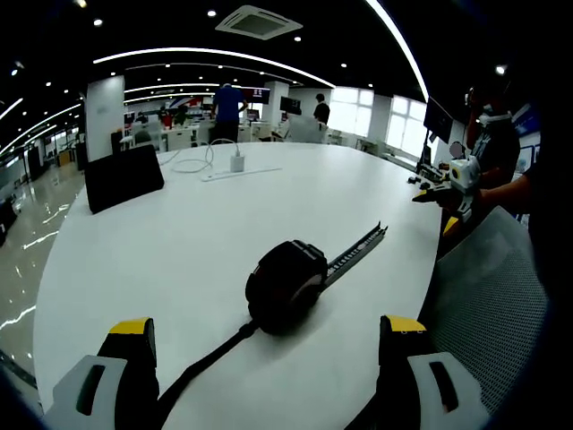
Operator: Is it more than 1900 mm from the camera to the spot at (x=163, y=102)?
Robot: Yes
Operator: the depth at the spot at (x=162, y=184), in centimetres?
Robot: 45.6 cm
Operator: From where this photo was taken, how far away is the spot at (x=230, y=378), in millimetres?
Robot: 130 mm
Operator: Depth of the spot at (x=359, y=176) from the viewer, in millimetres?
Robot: 783 mm
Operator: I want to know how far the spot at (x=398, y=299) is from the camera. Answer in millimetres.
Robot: 221 mm
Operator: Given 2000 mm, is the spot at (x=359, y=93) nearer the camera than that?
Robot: No
